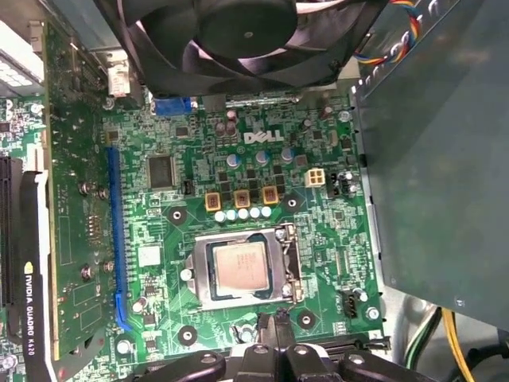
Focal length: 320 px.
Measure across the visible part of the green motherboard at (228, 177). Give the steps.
Real size ≈ 18.1 cm
Opposite edges: (50, 206), (359, 157)
Size in the image = √((359 − 50)² + (206 − 157)²) = 313 px
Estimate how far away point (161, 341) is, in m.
0.19
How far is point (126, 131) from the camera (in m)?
0.21
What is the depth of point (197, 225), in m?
0.20
